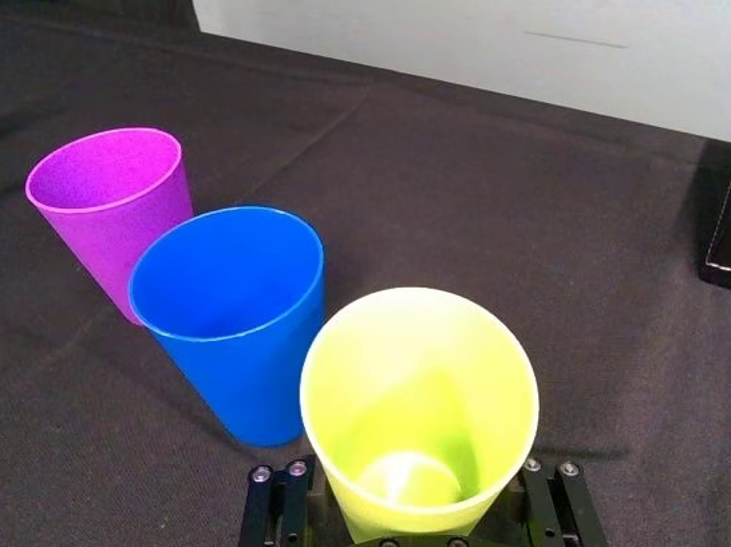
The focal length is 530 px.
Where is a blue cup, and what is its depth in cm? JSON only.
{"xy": [226, 289], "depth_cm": 21.4}
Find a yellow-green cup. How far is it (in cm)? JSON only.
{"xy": [419, 389], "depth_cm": 17.0}
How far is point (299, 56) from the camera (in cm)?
50.7
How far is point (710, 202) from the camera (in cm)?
31.4
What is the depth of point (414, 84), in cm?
44.8
